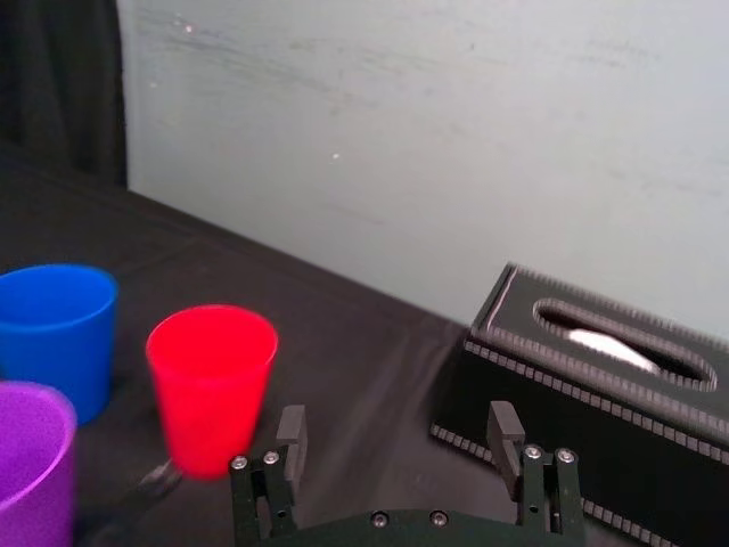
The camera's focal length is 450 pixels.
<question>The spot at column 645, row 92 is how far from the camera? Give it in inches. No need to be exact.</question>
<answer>22 in</answer>
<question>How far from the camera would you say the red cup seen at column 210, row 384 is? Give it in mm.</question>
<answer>206 mm</answer>
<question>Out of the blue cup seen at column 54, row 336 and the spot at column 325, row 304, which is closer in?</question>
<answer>the blue cup seen at column 54, row 336</answer>
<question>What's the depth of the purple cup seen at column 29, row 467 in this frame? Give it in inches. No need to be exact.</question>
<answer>8 in</answer>
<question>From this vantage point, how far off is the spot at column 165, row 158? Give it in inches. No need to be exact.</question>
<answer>36 in</answer>
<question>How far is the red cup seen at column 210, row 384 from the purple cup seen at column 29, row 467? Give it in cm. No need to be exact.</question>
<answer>9 cm</answer>
